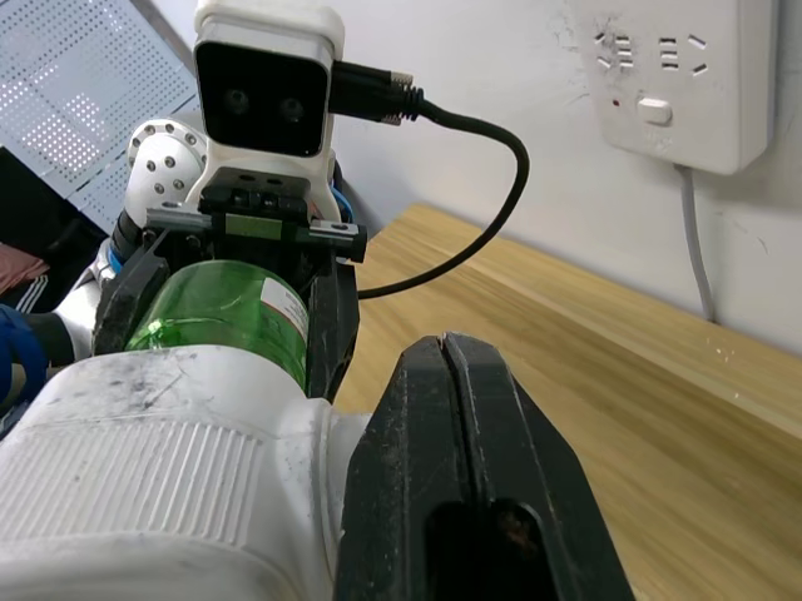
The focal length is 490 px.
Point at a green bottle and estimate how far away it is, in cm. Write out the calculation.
Pixel: (229, 303)
Opposite edges: (156, 300), (307, 332)
Apparent size = sqrt((307 - 156)**2 + (332 - 300)**2) = 154 px
True size ~ 4.2 cm
Distance = focal length * true size / apparent size = 490 * 4.2 / 154 = 13.4 cm
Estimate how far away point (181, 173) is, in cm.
27.0
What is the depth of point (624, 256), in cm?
42.0
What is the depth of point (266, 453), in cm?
7.5
